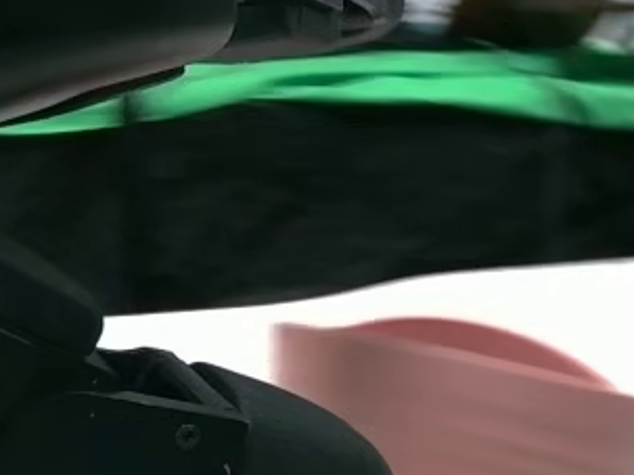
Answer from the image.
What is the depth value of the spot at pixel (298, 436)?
12.3 cm
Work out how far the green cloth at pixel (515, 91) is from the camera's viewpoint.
92.7 cm
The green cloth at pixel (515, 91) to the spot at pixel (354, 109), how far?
18.2 cm
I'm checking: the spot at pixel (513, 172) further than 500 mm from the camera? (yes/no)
yes
